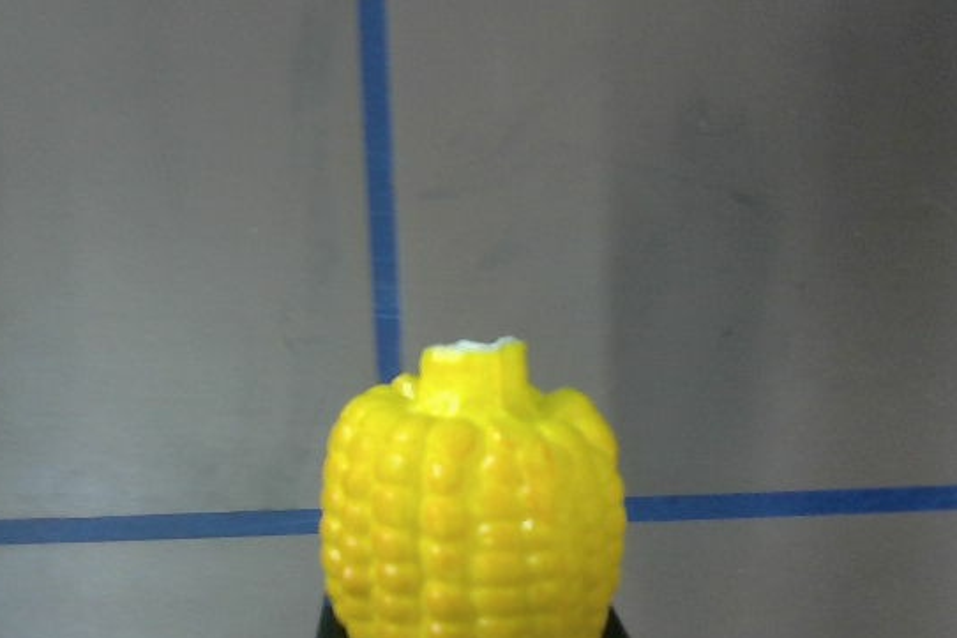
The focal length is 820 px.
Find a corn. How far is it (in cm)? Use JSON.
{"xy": [475, 518], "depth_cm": 11.3}
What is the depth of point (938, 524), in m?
0.30
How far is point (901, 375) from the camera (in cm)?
29.5
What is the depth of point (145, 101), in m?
0.28
